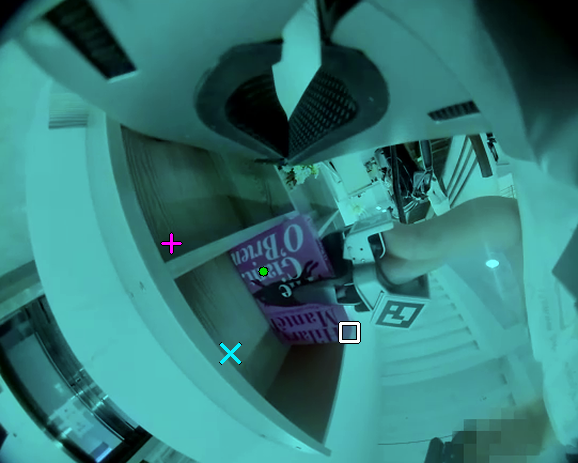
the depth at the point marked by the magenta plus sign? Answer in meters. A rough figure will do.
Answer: Its depth is about 0.21 m.
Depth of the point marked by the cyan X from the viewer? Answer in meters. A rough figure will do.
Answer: I'd estimate 0.21 m.
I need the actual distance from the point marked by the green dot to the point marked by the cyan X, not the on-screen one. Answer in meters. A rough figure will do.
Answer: Estimated: 0.15 m.
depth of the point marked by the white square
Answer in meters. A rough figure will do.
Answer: It's about 0.25 m away.
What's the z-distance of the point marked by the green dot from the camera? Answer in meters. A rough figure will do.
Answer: That's 0.28 m.
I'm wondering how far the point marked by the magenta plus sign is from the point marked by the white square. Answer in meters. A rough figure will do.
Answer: I get 0.33 m.
